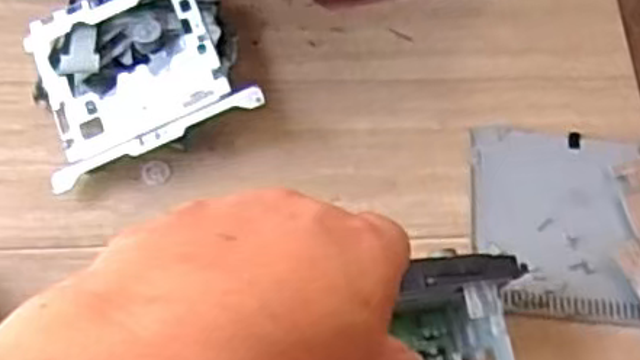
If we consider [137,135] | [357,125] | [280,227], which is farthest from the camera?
[357,125]

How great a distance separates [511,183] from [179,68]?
11.56 inches

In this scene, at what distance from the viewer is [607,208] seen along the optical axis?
0.749 meters

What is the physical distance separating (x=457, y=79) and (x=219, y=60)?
0.715 feet

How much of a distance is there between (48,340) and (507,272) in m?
0.453

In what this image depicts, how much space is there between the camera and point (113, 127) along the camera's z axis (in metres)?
0.692

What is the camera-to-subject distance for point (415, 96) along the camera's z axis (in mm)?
776

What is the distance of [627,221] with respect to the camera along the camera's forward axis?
0.743 m

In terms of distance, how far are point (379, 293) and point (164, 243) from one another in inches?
2.34

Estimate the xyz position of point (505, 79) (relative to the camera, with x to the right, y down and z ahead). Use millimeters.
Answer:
(165, -90, 799)

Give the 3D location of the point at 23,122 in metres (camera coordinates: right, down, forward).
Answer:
(-0.251, -0.048, 0.727)

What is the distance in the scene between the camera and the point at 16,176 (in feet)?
2.350

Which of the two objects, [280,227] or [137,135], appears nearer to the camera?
[280,227]

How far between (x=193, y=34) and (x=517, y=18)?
311mm

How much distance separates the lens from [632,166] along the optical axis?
0.762 m

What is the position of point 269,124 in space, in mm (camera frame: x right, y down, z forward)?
(-44, -48, 757)

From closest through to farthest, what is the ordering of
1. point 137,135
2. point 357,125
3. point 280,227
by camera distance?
point 280,227 < point 137,135 < point 357,125

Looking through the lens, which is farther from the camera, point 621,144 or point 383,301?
point 621,144

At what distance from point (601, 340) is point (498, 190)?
0.140m

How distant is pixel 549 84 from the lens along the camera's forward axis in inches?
31.52

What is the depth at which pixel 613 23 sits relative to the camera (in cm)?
83.2

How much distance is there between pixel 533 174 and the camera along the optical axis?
0.761 metres
